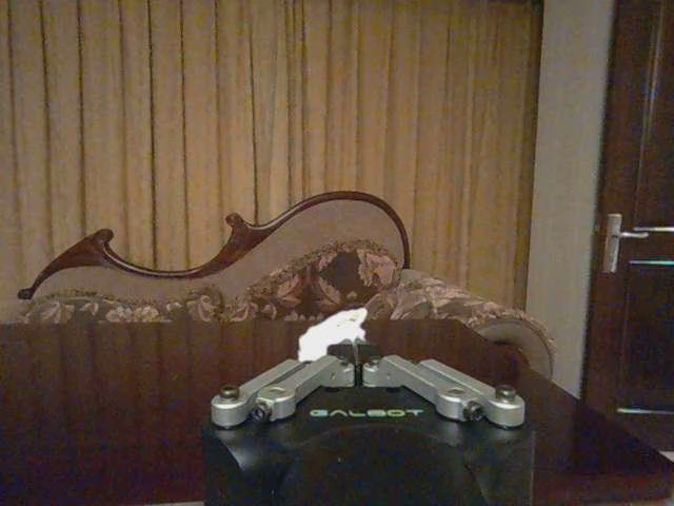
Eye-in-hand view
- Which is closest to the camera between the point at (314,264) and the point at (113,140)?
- the point at (314,264)
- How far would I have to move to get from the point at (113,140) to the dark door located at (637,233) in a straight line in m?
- roughly 2.51 m
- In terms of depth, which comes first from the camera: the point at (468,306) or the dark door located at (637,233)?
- the point at (468,306)
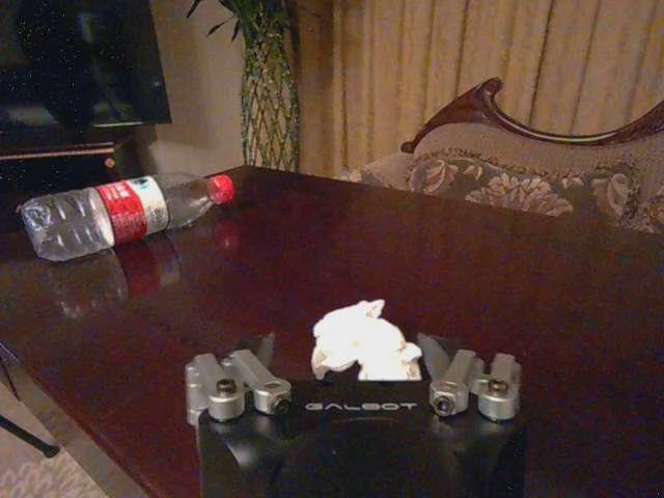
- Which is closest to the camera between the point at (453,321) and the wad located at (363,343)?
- the wad located at (363,343)
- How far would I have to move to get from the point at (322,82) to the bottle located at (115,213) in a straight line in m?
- roughly 2.31 m
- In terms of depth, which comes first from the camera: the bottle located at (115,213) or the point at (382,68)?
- the bottle located at (115,213)
